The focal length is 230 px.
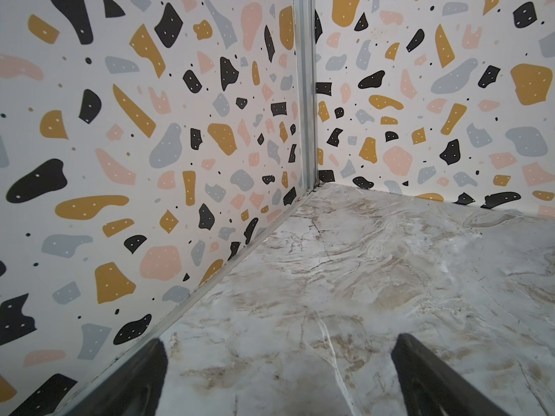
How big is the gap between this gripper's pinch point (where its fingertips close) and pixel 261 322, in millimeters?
194

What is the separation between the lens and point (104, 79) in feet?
0.845

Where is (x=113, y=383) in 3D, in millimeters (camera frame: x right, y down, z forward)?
(-48, 48, 66)

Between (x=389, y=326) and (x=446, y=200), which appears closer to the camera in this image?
(x=389, y=326)

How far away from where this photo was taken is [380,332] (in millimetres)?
242

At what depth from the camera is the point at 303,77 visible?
1.693 ft

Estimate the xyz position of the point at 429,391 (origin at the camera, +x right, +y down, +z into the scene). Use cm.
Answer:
(4.8, 5.4, 7.1)

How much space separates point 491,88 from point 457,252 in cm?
26.0

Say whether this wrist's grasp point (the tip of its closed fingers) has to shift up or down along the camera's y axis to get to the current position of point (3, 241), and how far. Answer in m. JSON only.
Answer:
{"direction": "up", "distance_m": 0.026}

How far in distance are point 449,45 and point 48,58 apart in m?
0.532

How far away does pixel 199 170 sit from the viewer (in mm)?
370

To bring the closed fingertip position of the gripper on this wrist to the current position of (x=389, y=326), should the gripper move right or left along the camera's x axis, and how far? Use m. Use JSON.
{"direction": "right", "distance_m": 0.122}

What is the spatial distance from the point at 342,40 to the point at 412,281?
0.436 meters

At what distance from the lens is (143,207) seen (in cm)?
30.9

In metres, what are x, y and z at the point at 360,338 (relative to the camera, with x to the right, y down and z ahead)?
(0.088, 0.129, 0.240)

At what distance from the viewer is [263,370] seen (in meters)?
0.225

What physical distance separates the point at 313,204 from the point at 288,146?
5.61 inches

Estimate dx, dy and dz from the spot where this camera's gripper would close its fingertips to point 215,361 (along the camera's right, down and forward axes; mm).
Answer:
(-64, 95, 146)

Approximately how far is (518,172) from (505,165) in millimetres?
21

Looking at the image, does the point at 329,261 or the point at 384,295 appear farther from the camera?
the point at 329,261

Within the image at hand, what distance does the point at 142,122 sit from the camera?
29.4 centimetres

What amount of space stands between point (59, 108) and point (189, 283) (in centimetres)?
26.4

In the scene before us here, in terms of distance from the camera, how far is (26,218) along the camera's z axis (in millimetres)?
223

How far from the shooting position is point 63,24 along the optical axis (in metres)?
0.228

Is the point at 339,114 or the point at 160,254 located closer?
the point at 160,254

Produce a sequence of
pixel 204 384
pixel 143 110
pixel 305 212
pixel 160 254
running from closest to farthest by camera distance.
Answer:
pixel 204 384 < pixel 143 110 < pixel 160 254 < pixel 305 212

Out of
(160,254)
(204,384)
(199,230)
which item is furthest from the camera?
(199,230)
